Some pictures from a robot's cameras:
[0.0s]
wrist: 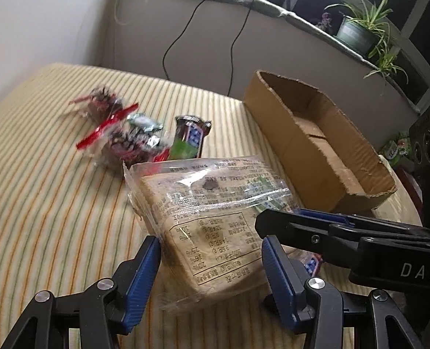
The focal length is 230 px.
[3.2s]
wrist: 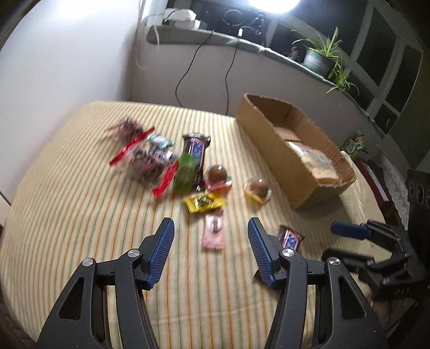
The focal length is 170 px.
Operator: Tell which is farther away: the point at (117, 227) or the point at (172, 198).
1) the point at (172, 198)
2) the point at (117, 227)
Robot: 1)
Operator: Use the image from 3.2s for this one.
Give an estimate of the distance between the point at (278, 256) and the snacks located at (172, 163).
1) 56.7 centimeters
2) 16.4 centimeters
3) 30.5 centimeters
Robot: 2)
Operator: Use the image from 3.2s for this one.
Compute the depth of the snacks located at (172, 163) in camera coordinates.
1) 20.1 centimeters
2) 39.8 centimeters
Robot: 1)
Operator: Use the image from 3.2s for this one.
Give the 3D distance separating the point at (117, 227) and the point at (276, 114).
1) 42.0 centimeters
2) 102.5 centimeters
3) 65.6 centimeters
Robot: 1)
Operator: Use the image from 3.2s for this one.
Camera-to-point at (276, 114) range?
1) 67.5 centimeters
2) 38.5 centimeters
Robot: 2)
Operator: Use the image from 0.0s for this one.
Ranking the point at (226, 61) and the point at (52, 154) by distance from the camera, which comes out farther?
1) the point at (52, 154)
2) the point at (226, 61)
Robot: 2)
